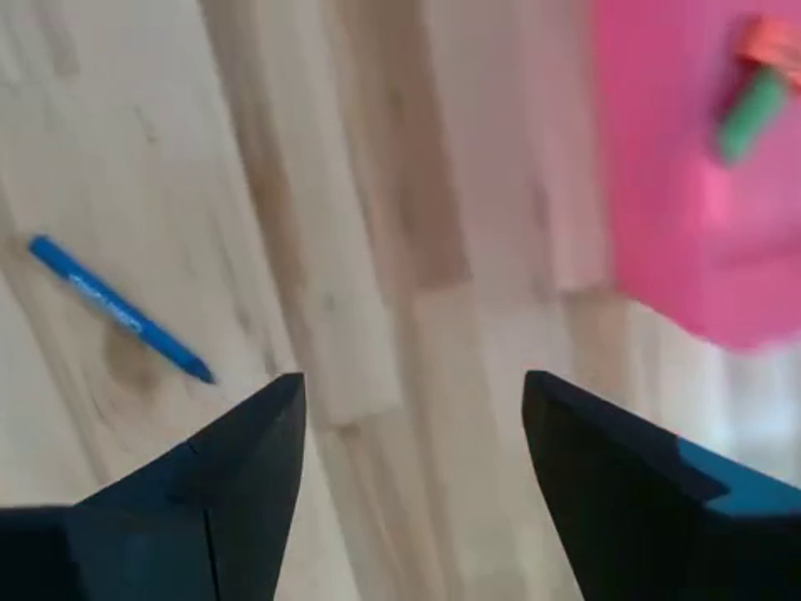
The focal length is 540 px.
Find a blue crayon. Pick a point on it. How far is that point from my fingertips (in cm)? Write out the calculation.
Where the fingertips would meet: at (424, 394), depth ≈ 10.9 cm
Blue crayon: at (120, 309), depth ≈ 21.4 cm
Ahead = object depth - fingertip depth = 21.4 - 10.9 = 10.5 cm
Right of the fingertips ≈ -11.0 cm
Down from the fingertips ≈ -1.6 cm
Distance = √(ahead² + right² + down²) = √(10.5² + (-11.0)² + (-1.6)²) = 15.3 cm
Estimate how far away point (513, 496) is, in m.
0.28
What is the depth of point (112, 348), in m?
0.22
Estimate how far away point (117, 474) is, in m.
0.23
